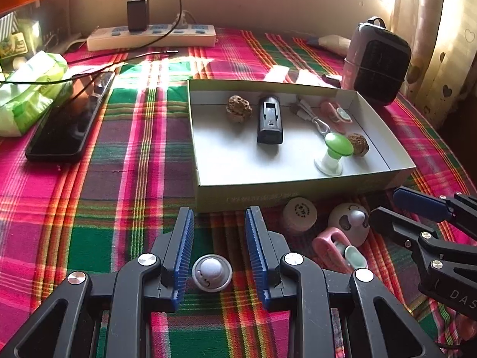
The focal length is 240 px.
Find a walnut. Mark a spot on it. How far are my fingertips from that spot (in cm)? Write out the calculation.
Where the fingertips would meet: pixel (218, 215), depth: about 13.1 cm
Walnut: pixel (239, 110), depth: about 24.1 cm
Ahead = object depth - fingertip depth = 24.1 - 13.1 = 11.0 cm
Right of the fingertips: about 2.1 cm
Down from the fingertips: about -7.9 cm
Distance = sqrt(ahead^2 + right^2 + down^2) = sqrt(11.0^2 + 2.1^2 + (-7.9)^2) = 13.7 cm
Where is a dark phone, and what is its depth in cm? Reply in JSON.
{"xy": [62, 132], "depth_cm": 21.5}
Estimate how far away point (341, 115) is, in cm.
26.4
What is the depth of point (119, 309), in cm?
5.3
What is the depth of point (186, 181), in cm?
20.1
